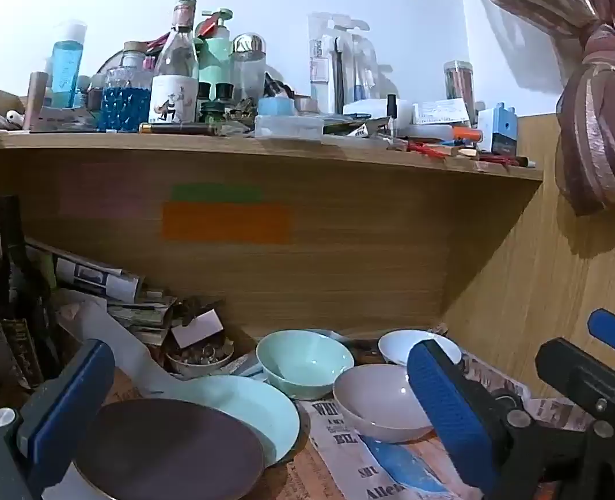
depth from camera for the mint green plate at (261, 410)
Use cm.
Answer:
About 43.4 cm
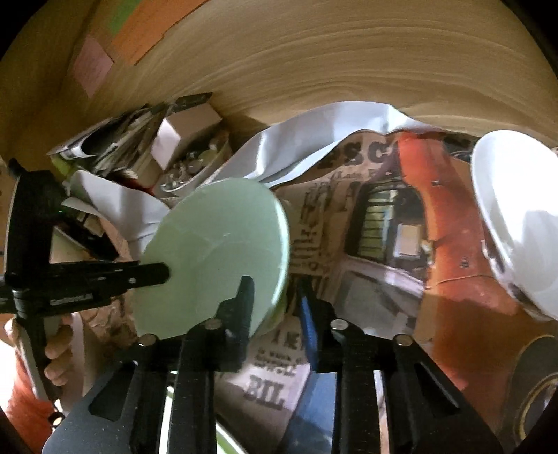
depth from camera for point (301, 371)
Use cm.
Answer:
About 11.4 cm
